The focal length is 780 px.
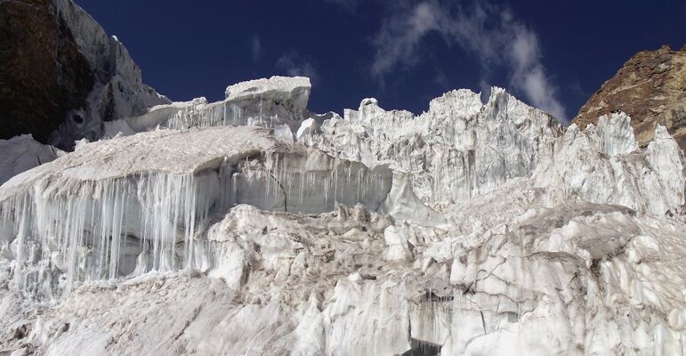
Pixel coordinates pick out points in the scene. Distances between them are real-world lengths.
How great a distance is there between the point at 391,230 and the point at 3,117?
71.2 ft

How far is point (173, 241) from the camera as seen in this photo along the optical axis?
30766mm

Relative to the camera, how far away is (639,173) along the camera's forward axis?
42.5 m

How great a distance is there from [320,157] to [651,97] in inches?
1582

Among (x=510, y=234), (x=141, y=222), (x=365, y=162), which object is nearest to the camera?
(x=510, y=234)

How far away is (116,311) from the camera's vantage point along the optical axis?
28.4 m

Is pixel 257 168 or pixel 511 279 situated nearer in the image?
pixel 511 279

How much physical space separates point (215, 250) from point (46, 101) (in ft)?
55.7

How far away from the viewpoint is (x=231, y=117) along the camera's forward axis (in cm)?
4325

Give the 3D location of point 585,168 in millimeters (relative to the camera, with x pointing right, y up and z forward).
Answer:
(12988, 500, 41719)

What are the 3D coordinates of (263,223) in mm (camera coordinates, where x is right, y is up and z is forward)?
(-3138, -1816, 30922)

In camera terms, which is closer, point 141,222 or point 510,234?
point 510,234

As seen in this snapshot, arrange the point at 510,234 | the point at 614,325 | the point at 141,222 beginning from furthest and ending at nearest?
the point at 141,222
the point at 510,234
the point at 614,325

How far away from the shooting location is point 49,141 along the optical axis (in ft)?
134

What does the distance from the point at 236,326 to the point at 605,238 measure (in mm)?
12525

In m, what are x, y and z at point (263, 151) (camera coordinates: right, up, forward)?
(-3.37, 1.12, 33.19)

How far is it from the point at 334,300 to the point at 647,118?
1692 inches

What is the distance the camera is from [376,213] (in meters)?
34.0

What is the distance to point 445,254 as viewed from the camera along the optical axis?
27.8m

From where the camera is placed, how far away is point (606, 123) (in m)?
48.8

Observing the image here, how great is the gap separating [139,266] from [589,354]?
1743 centimetres

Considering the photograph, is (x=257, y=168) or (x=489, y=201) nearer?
(x=257, y=168)

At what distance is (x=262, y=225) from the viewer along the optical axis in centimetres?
3081
